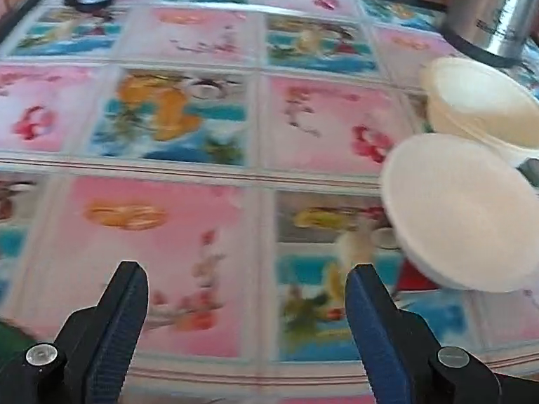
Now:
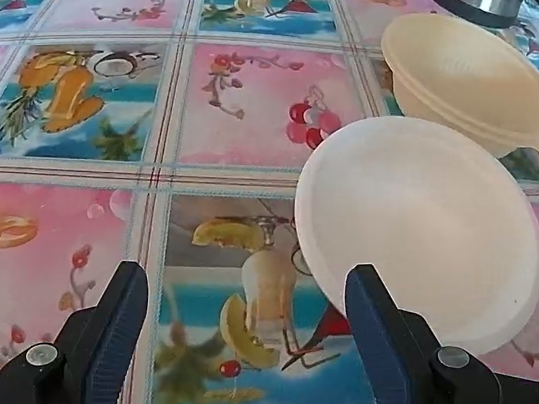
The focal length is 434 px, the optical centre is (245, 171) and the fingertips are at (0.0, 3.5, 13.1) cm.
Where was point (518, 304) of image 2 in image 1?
[532, 275]
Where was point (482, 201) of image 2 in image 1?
[506, 200]
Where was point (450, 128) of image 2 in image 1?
[479, 144]
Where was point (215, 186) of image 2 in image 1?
[306, 185]
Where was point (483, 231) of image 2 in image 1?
[506, 222]
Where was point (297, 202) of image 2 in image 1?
[372, 197]
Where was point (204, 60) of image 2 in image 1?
[279, 90]
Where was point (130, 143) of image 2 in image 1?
[232, 151]
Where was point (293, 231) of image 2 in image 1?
[370, 218]
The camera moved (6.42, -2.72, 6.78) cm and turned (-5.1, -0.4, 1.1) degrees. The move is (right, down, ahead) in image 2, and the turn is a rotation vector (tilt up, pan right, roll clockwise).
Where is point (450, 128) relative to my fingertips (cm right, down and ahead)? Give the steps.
Match in image 1: (479, 144)
Lens distortion: too large to triangulate
Estimated depth: about 24.3 cm
Right of the camera: about 12.5 cm
Down from the camera: about -2.6 cm
Offset = (right, down, depth) - fingertips = (12.5, -2.6, 24.3) - (0.0, 3.5, 13.1) = (12.5, -6.1, 11.2) cm
Would the fingertips close on that exact spot? no
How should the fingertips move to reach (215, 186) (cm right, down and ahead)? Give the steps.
Match in image 1: (306, 185)
Lens distortion: small
Without the rotation = (306, 185) rotated by (5.1, 0.4, -1.1) degrees = (309, 145)
Parallax in x = 309 - 215 = 94 px
Pixels from centre = 309 - 245 = 64 px
Depth = (focal length * move right - pixels from centre * move ahead) / parallax = (434 * 6.42 - 64 * 6.78) / 94 = (2786.28 - 433.92) / 94 = 2352.36 / 94 = 25.0 cm
Right of the camera = (x - centre x) * depth / focal length = (215 - 245) * 25.0 / 434 = -1.7 cm
Down from the camera = (y - centre y) * depth / focal length = (186 - 171) * 25.0 / 434 = 0.9 cm
Offset = (right, down, depth) - fingertips = (-1.7, 0.9, 25.0) - (0.0, 3.5, 13.1) = (-1.7, -2.6, 11.9) cm
Would the fingertips close on that exact spot? no
